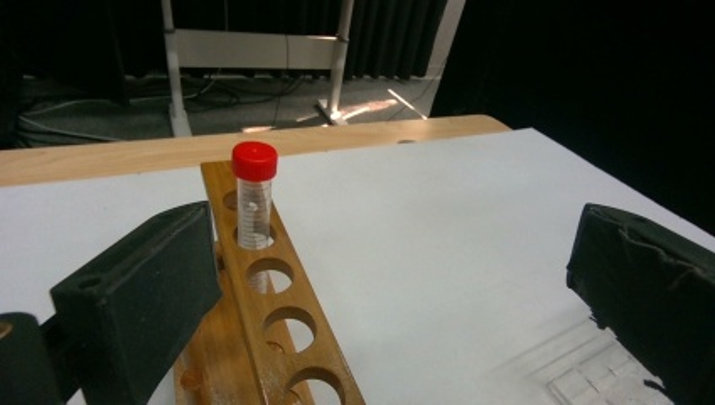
(1) What's the actual width across the red cap?
Solution: 1.9 cm
(2) How far away does the red cap sit from the point where this was shot?
Solution: 16.8 cm
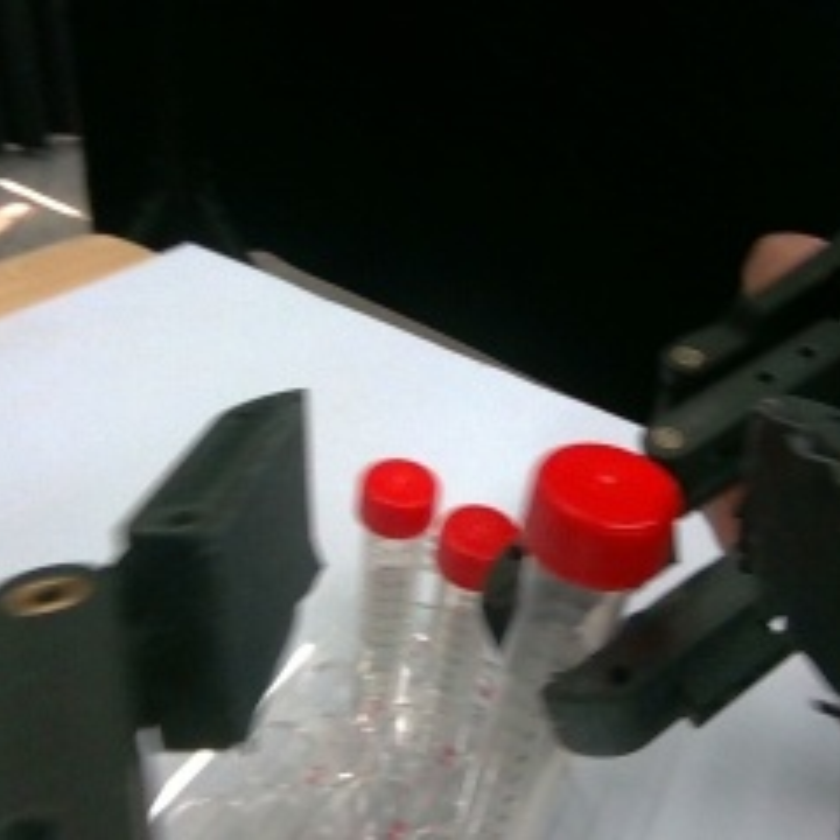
(3) How far away does the red cap @ 603,498 sit from the point where this was shot?
Solution: 10.3 cm
